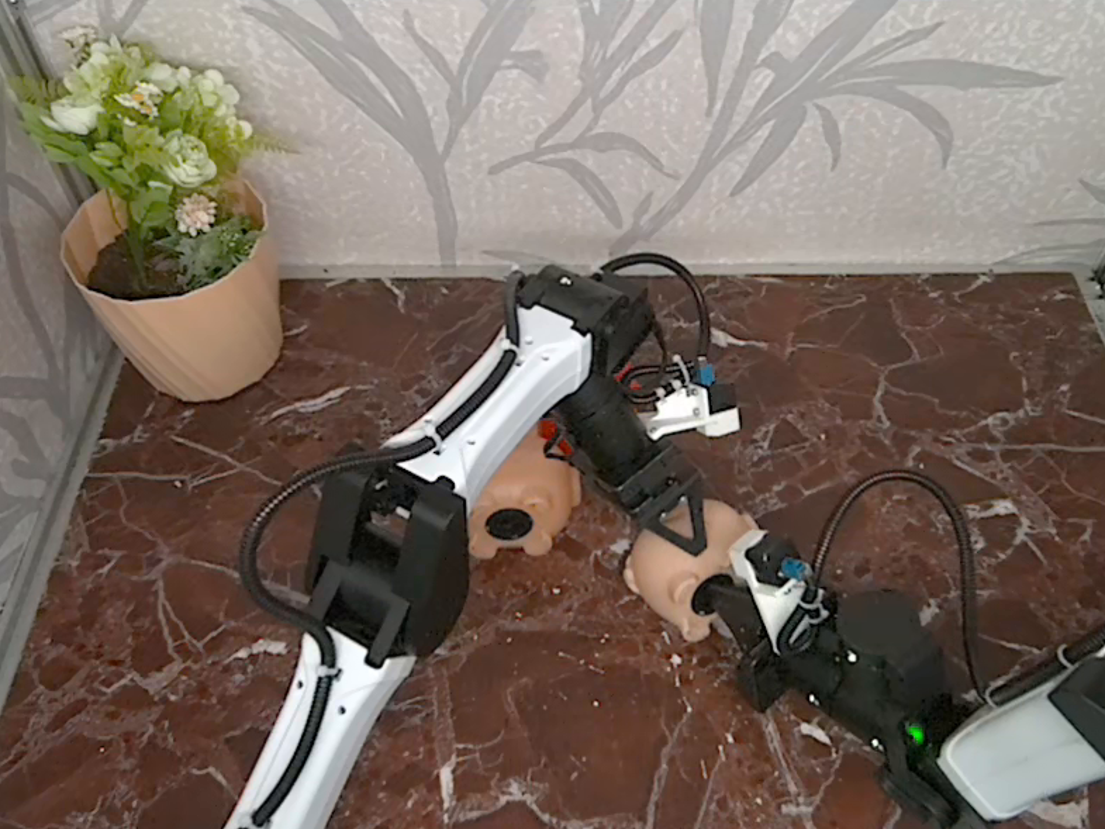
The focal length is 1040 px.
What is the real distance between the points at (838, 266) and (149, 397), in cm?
81.3
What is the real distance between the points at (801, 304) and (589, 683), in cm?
51.7
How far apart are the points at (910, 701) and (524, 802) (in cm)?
33.2
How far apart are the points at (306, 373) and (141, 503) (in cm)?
21.6
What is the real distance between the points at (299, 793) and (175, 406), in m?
0.565
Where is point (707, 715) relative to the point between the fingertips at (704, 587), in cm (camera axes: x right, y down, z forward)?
0.2, 11.0, -0.3
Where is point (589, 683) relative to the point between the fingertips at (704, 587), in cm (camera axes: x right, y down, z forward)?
-10.0, 8.9, 1.9
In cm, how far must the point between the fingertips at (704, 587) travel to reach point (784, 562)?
14.1
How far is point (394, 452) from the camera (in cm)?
66.3
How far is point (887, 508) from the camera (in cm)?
102.9
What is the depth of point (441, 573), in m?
0.632
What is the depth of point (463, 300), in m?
1.212
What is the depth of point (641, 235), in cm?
123.1
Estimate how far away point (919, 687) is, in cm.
69.9
